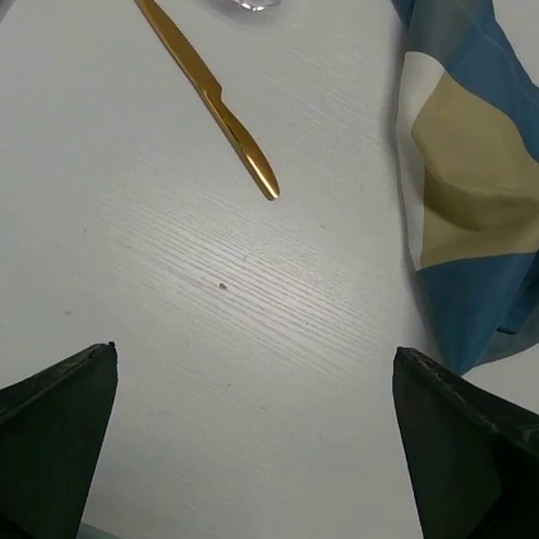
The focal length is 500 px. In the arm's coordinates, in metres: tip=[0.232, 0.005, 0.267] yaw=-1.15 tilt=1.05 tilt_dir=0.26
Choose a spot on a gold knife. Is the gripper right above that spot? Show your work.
Gold knife: pixel (179, 46)
Going straight down, the gripper lands at: (178, 365)
Error right in the picture ≈ -0.007 m
Error up in the picture ≈ 0.267 m
Picture right, in the arm's axes = (cos(yaw), sin(yaw)) = (cos(-1.15), sin(-1.15)) = (0.408, -0.913)
Picture up, in the arm's axes = (-sin(yaw), cos(yaw)) = (0.913, 0.408)
Move = error right × picture right + error up × picture up = -0.007 × (0.408, -0.913) + 0.267 × (0.913, 0.408) = (0.241, 0.115) m
Target = tip + move = (0.232, 0.005) + (0.241, 0.115) = (0.473, 0.120) m
Distance to move = √(0.241² + 0.115²) = 0.267 m
Lined up (within 0.02 m)? 0.267 ≥ 0.02, so no
